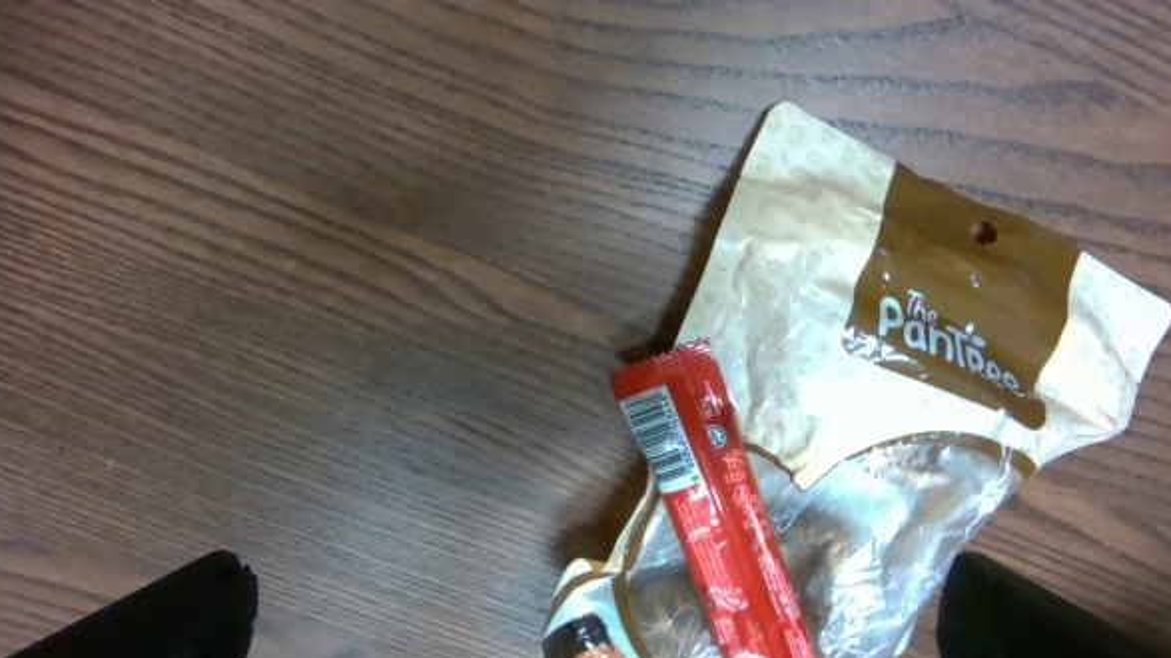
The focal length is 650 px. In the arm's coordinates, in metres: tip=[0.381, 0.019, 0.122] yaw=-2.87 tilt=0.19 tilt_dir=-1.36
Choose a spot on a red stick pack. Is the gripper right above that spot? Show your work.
Red stick pack: pixel (669, 389)
Going straight down, the gripper lands at: (578, 359)
Offset right in the picture ≈ 0.029 m
Offset up in the picture ≈ -0.004 m
Picture right, in the arm's axes = (cos(yaw), sin(yaw)) = (cos(-2.87), sin(-2.87)) = (-0.963, -0.268)
Picture up, in the arm's axes = (-sin(yaw), cos(yaw)) = (0.268, -0.963)
Move = offset right × picture right + offset up × picture up = 0.029 × (-0.963, -0.268) + (-0.004) × (0.268, -0.963) = (-0.029, -0.004) m
New position = tip + move = (0.381, 0.019) + (-0.029, -0.004) = (0.352, 0.015) m
Length of the move = √((-0.029)² + (-0.004)²) = 0.029 m
Lined up (within 0.02 m)? 0.029 ≥ 0.02, so no
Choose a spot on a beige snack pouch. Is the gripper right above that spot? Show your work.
Beige snack pouch: pixel (934, 341)
Going straight down, the gripper lands at: (578, 359)
Offset right in the picture ≈ 0.107 m
Offset up in the picture ≈ 0.013 m
Picture right, in the arm's axes = (cos(yaw), sin(yaw)) = (cos(-2.87), sin(-2.87)) = (-0.963, -0.268)
Picture up, in the arm's axes = (-sin(yaw), cos(yaw)) = (0.268, -0.963)
Move = offset right × picture right + offset up × picture up = 0.107 × (-0.963, -0.268) + 0.013 × (0.268, -0.963) = (-0.100, -0.041) m
New position = tip + move = (0.381, 0.019) + (-0.100, -0.041) = (0.281, -0.022) m
Length of the move = √((-0.100)² + (-0.041)²) = 0.108 m
Lined up (within 0.02 m)? 0.108 ≥ 0.02, so no
